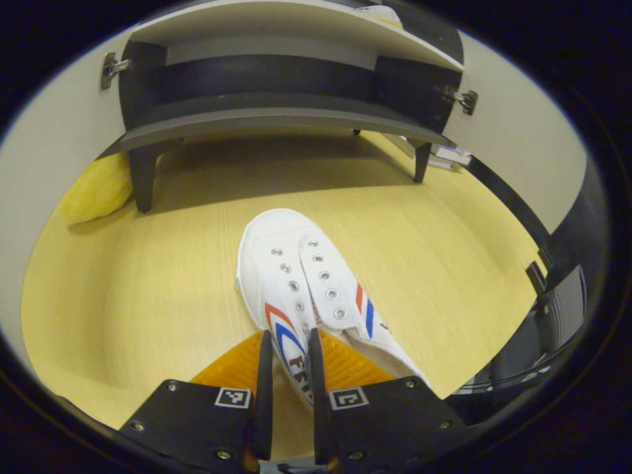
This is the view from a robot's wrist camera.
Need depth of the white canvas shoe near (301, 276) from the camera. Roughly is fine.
0.15 metres
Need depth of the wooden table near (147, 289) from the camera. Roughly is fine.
0.16 metres
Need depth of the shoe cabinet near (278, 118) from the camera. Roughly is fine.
0.17 metres
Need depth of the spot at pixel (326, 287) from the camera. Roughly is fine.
0.15 metres
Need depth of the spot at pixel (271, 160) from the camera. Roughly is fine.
0.33 metres
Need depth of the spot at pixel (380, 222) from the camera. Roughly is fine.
0.27 metres
